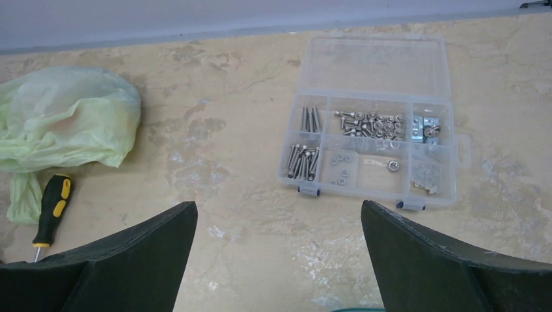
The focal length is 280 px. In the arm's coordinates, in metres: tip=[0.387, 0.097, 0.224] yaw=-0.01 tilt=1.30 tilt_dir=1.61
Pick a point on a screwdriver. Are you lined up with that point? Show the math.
Screwdriver: pixel (56, 196)
Spot straight below the gripper: (310, 264)
Gap right in the picture ≈ -0.350 m
Gap up in the picture ≈ 0.092 m
Picture right, in the arm's axes = (cos(yaw), sin(yaw)) = (cos(-0.01), sin(-0.01)) = (1.000, -0.010)
Picture up, in the arm's axes = (-sin(yaw), cos(yaw)) = (0.010, 1.000)
Move = gap right * picture right + gap up * picture up = -0.350 * (1.000, -0.010) + 0.092 * (0.010, 1.000) = (-0.349, 0.096) m
Goal = tip + move = (0.387, 0.097) + (-0.349, 0.096) = (0.038, 0.193) m
Length of the move = sqrt((-0.349)^2 + 0.096^2) = 0.362 m
Lined up (within 0.02 m)? 0.362 >= 0.02, so no
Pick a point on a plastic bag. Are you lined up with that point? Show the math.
Plastic bag: pixel (69, 106)
Spot straight below the gripper: (310, 264)
Gap right in the picture ≈ -0.307 m
Gap up in the picture ≈ 0.194 m
Picture right, in the arm's axes = (cos(yaw), sin(yaw)) = (cos(-0.01), sin(-0.01)) = (1.000, -0.010)
Picture up, in the arm's axes = (-sin(yaw), cos(yaw)) = (0.010, 1.000)
Move = gap right * picture right + gap up * picture up = -0.307 * (1.000, -0.010) + 0.194 * (0.010, 1.000) = (-0.305, 0.197) m
Goal = tip + move = (0.387, 0.097) + (-0.305, 0.197) = (0.082, 0.294) m
Length of the move = sqrt((-0.305)^2 + 0.197^2) = 0.363 m
Lined up (within 0.02 m)? 0.363 >= 0.02, so no
